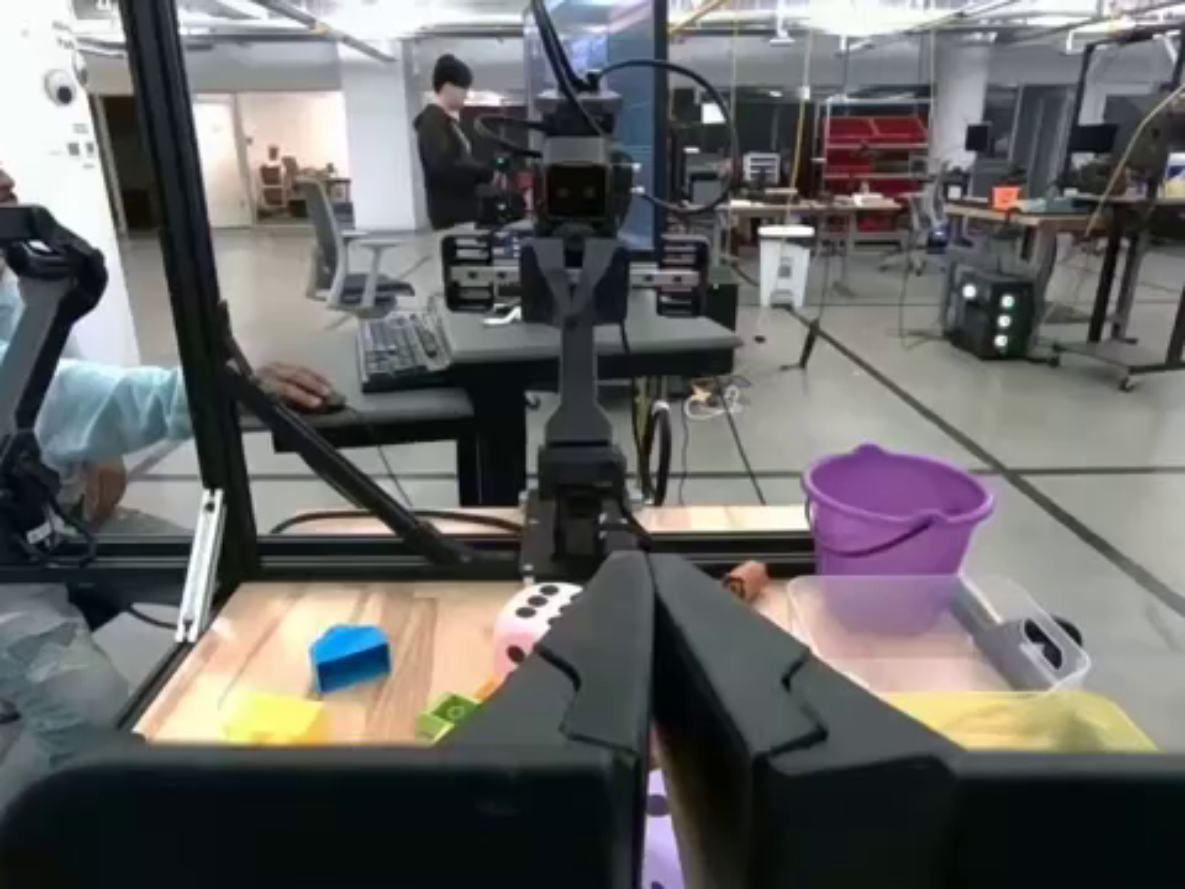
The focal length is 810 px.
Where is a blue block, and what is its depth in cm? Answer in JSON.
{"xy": [351, 653], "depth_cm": 67.7}
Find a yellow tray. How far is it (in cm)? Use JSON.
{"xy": [993, 719], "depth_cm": 57.1}
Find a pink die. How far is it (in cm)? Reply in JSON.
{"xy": [541, 593], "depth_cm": 68.1}
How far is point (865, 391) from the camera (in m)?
4.185
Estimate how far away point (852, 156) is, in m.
5.283
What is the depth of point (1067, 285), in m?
5.451
